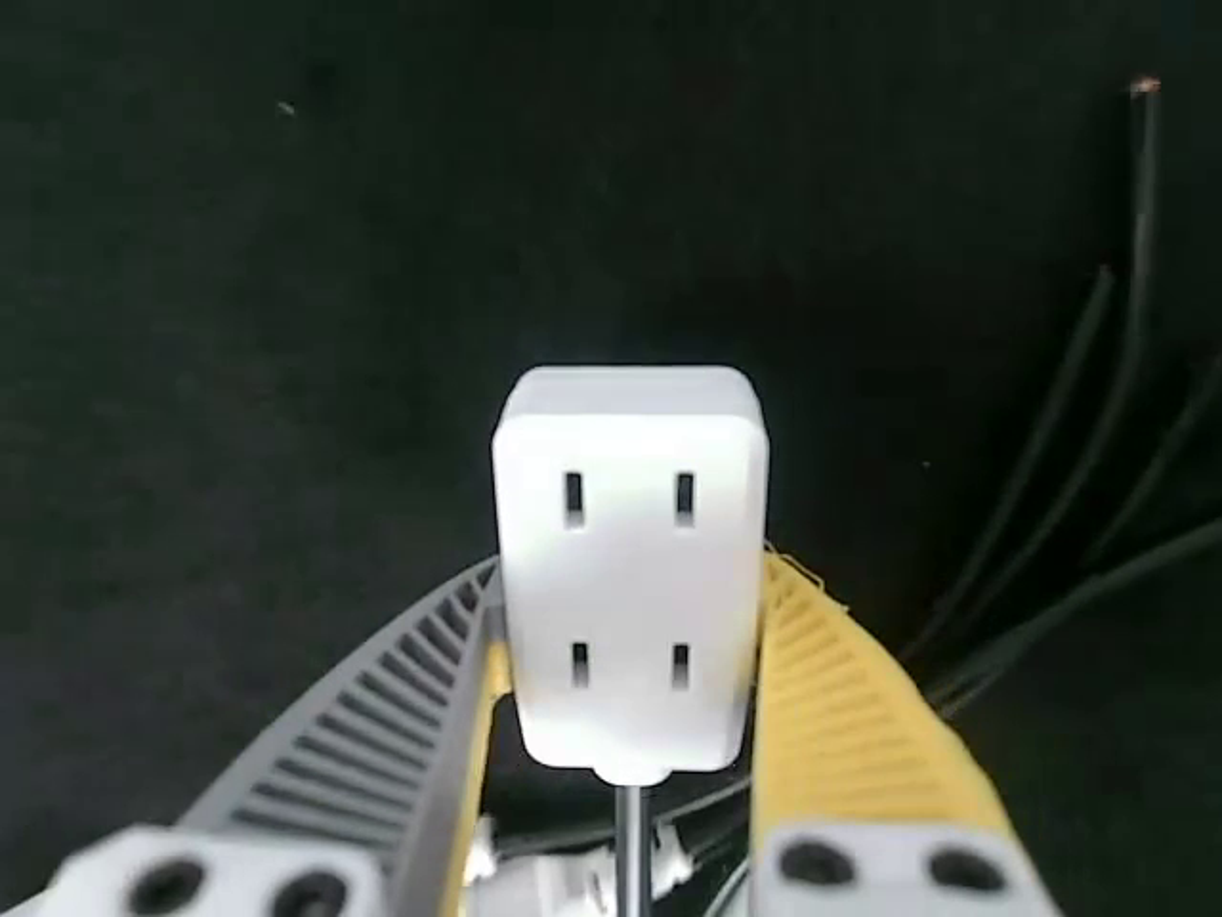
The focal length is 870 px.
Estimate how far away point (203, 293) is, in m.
0.134
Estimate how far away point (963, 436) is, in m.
0.123
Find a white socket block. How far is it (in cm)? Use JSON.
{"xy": [631, 469], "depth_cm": 9.4}
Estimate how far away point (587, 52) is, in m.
0.119
